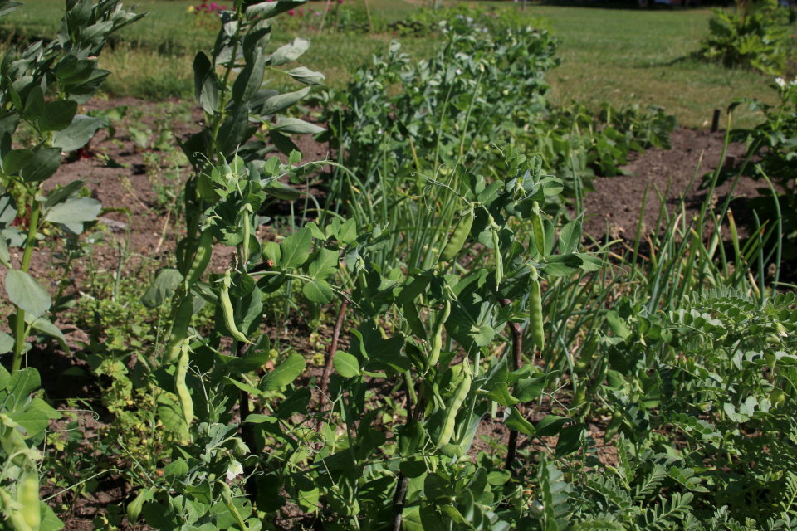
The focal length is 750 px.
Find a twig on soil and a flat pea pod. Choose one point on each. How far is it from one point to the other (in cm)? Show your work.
Twig on soil: pixel (332, 351), depth ≈ 86.1 cm
Flat pea pod: pixel (182, 384), depth ≈ 59.6 cm
Gap across the image ≈ 9.6 cm
Depth gap = 86.1 - 59.6 = 26.5 cm
Total distance = √(gap across the image² + depth gap²) = √(9.6² + 26.5²) = 28.2 cm
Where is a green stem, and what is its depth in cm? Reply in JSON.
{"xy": [24, 270], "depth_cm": 77.4}
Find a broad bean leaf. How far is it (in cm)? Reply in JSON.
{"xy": [75, 213], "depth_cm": 82.6}
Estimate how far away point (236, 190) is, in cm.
63.5
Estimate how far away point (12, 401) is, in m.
0.594
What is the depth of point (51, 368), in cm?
101.2
